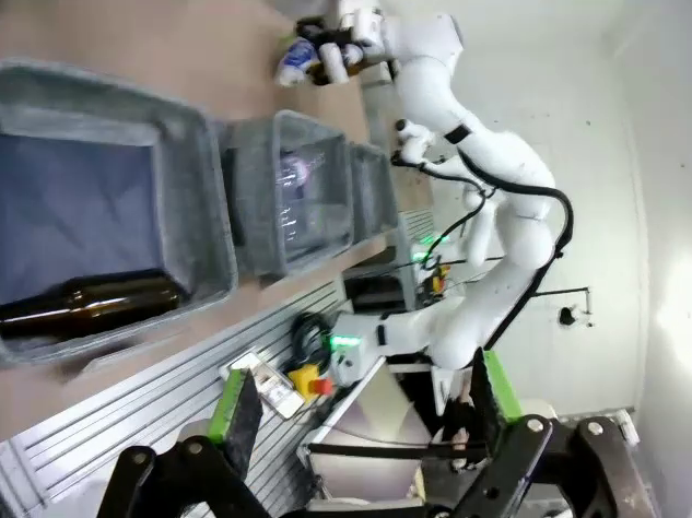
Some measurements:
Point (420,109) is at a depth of 0.623 metres.
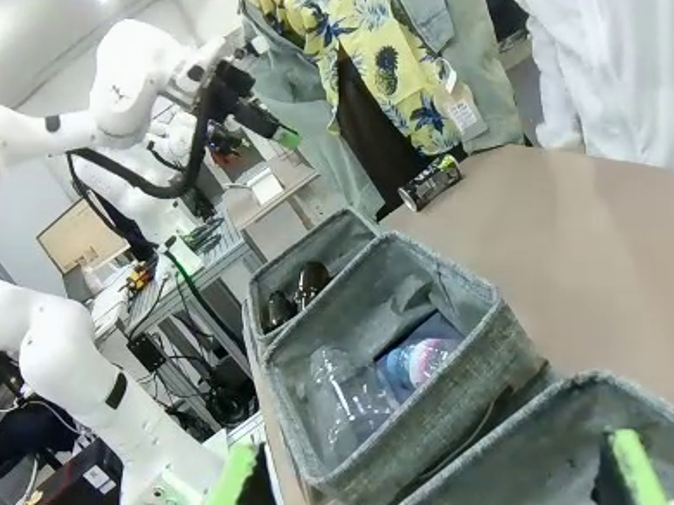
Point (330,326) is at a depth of 0.736 metres.
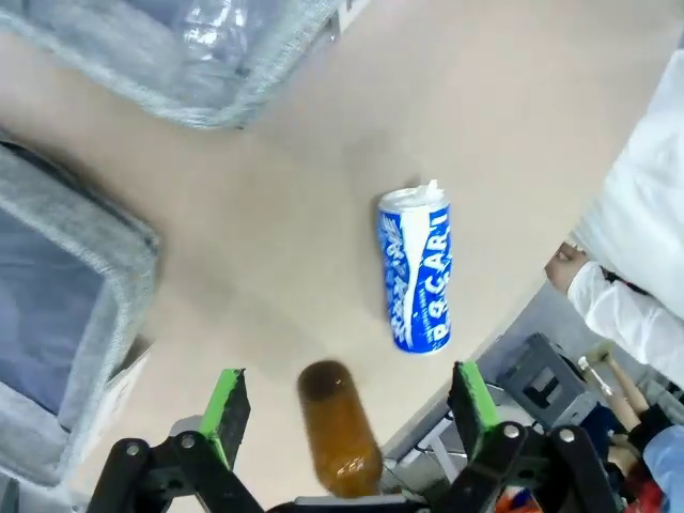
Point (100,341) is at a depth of 0.274 metres.
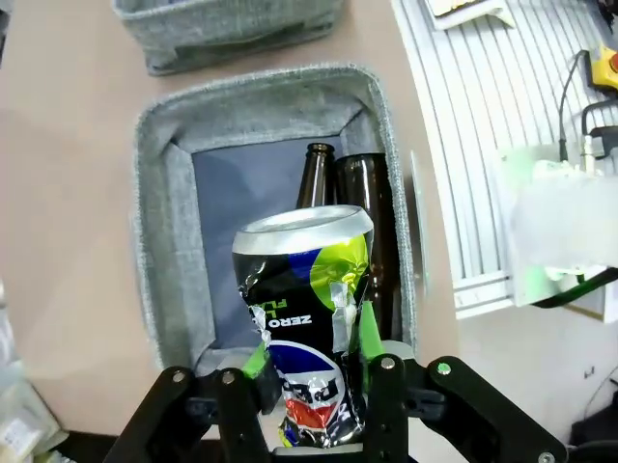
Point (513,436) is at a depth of 0.068 metres.
